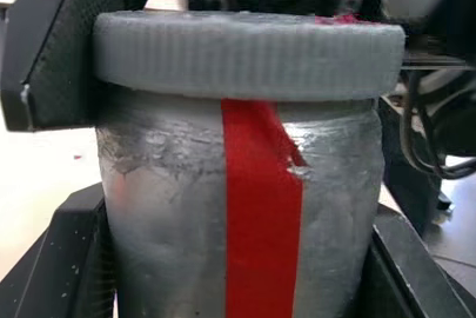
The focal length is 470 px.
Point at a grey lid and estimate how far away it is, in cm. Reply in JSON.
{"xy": [200, 54], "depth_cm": 5.7}
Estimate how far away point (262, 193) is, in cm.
6.0
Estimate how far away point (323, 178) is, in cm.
6.1
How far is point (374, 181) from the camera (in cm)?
6.7
